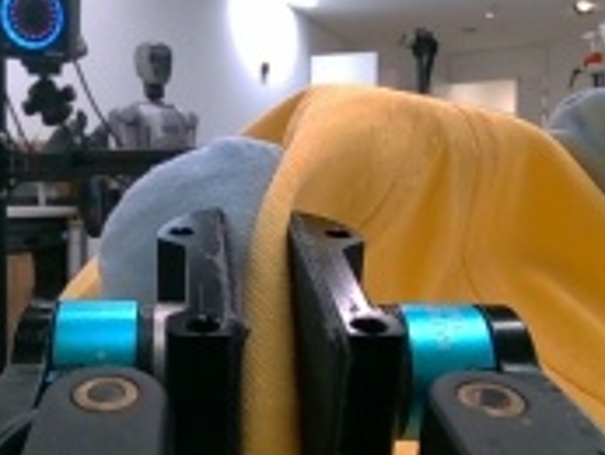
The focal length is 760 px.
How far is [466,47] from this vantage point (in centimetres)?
656.4

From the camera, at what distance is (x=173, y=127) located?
3533 millimetres

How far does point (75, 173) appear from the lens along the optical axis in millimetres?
1156

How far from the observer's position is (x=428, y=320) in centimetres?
9.1

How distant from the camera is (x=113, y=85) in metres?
4.95

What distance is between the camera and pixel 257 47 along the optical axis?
6509 millimetres

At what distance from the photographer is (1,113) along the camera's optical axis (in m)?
1.21

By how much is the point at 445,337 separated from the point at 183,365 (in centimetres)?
3.0

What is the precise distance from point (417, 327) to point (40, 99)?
1.12 metres

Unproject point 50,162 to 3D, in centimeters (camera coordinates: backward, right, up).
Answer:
(-115.5, -39.7, 10.2)

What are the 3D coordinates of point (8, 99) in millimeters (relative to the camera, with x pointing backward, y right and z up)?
(-1221, -493, 215)

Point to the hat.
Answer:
(508,299)

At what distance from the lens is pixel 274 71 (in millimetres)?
6622
